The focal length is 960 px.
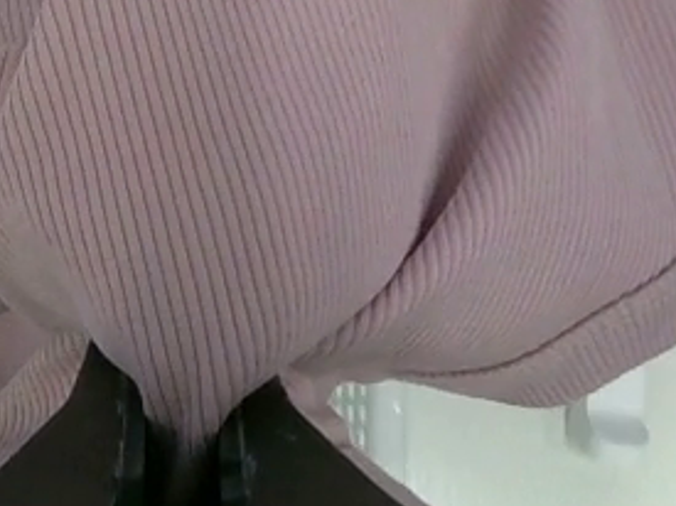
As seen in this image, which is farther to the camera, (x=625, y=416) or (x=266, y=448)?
(x=625, y=416)

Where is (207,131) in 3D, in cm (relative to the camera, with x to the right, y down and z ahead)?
(-1.6, -1.5, 11.7)

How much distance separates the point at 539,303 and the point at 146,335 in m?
0.067

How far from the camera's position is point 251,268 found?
0.115 metres

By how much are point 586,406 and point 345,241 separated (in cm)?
39.0

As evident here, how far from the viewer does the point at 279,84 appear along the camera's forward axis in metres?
0.122

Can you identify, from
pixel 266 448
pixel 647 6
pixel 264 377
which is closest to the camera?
pixel 266 448

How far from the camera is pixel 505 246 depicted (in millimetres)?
140

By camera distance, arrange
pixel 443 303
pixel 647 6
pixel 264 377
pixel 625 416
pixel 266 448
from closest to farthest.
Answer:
pixel 266 448 → pixel 264 377 → pixel 443 303 → pixel 647 6 → pixel 625 416

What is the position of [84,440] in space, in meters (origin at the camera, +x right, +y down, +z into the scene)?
(-0.025, 0.019, 0.093)

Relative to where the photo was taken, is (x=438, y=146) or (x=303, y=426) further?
(x=438, y=146)

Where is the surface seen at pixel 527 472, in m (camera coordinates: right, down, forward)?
(0.092, 0.109, 0.496)

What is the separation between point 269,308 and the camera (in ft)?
0.377

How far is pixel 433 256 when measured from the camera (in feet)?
0.432

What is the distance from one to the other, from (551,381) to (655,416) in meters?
0.366

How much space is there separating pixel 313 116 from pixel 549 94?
0.044 meters

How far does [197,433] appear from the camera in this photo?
110mm

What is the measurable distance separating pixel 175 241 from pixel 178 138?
1.3 cm

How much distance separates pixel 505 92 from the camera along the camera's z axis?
148 millimetres

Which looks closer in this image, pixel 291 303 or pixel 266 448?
pixel 266 448

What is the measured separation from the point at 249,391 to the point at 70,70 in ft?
0.150

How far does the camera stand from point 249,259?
0.377 ft

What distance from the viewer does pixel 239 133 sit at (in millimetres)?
118
